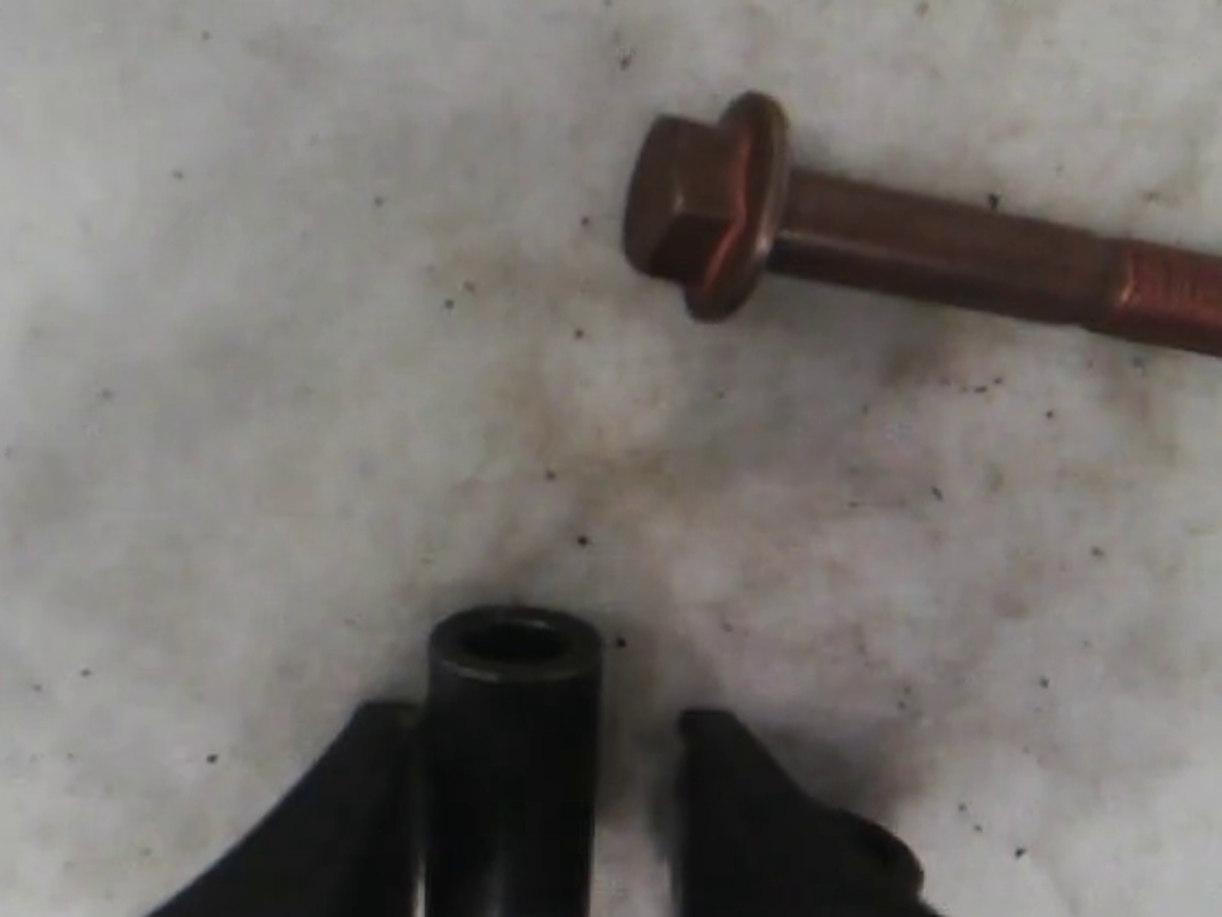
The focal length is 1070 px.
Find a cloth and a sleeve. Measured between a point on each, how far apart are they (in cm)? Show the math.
Cloth: at (157, 436), depth ≈ 10.7 cm
Sleeve: at (510, 787), depth ≈ 10.1 cm
Gap across the image ≈ 4.8 cm
Depth gap = 10.7 - 10.1 = 0.6 cm
Straight-line distance = √(gap across the image² + depth gap²) = √(4.8² + 0.6²) = 4.8 cm
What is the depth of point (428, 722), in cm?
10.7
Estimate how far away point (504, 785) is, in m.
0.101
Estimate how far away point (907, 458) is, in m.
0.115
